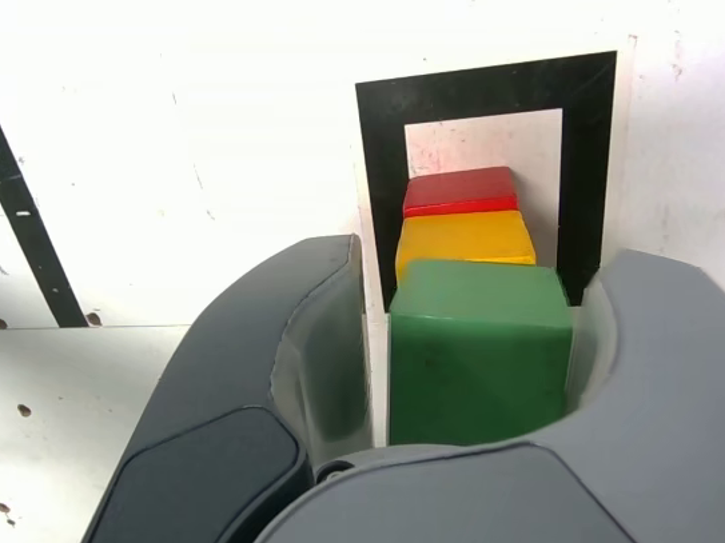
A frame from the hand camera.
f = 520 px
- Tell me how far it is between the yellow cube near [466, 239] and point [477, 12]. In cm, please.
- Approximately 8.8 centimetres.
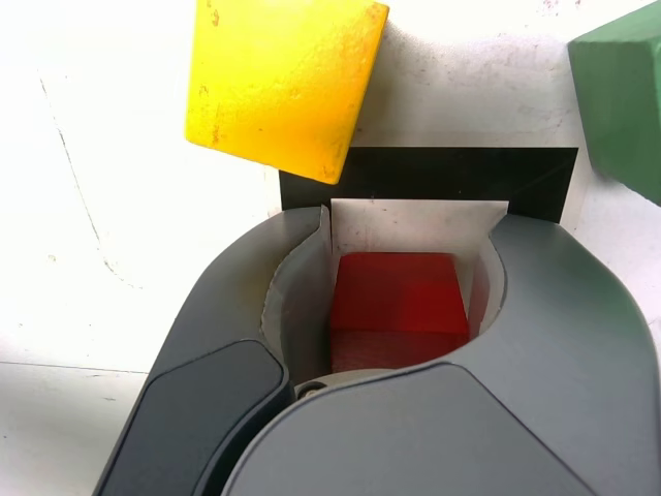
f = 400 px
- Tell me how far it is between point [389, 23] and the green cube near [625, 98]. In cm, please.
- Approximately 6.5 centimetres.
